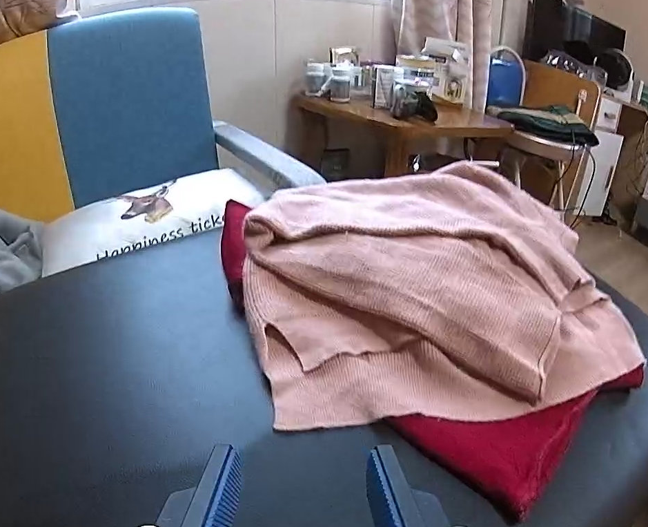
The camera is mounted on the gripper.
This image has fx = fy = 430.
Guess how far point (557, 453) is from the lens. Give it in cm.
27.1 centimetres

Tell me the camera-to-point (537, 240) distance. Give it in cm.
42.4 centimetres

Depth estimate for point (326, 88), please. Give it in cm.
129.4 centimetres

